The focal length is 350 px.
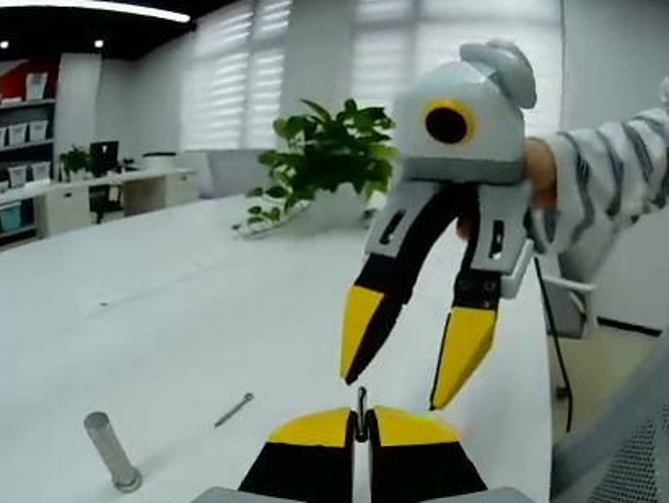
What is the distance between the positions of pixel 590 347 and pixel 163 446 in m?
2.374

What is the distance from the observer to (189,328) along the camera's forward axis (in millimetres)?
410

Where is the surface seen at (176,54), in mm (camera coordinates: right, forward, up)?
(-2146, 3732, 2627)

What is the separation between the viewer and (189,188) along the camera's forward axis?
307.9cm

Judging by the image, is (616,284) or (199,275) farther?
(616,284)

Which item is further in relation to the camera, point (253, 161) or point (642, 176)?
point (253, 161)

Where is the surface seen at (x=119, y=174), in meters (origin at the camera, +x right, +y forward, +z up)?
(-2.081, 2.816, 0.742)

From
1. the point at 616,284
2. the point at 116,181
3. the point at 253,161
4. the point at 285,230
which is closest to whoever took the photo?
the point at 285,230

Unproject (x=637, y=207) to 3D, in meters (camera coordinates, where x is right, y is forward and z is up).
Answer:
(0.271, 0.221, 0.042)

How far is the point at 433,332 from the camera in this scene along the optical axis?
430mm

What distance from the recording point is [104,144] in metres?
2.919

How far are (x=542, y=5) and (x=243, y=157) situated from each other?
7.674ft

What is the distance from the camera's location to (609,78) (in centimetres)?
155.6

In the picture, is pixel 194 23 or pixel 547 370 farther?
pixel 194 23

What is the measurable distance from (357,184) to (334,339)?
1.783ft

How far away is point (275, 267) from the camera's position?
2.100 ft

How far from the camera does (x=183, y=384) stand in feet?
0.998

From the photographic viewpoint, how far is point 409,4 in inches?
86.40

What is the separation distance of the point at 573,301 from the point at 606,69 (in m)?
1.716

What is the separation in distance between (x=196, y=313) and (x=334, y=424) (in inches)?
15.78

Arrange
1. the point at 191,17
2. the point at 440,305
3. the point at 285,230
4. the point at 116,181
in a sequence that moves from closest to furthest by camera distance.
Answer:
the point at 440,305, the point at 285,230, the point at 116,181, the point at 191,17

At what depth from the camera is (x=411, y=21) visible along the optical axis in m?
2.233

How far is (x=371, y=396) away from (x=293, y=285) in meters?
0.282
